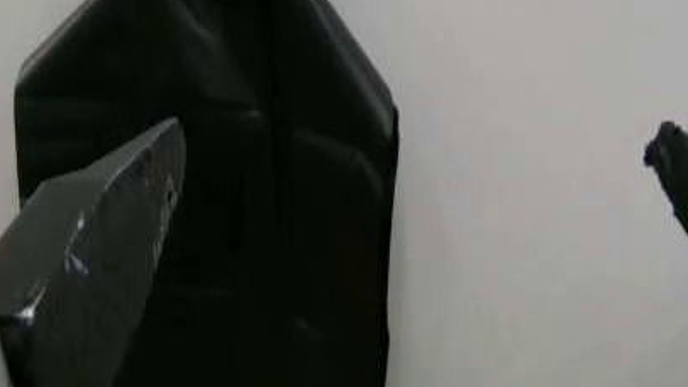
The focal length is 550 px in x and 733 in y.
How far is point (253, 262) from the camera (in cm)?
44.0
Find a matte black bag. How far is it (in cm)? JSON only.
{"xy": [258, 348], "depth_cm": 44.9}
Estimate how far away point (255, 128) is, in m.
0.430
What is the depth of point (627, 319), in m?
0.454
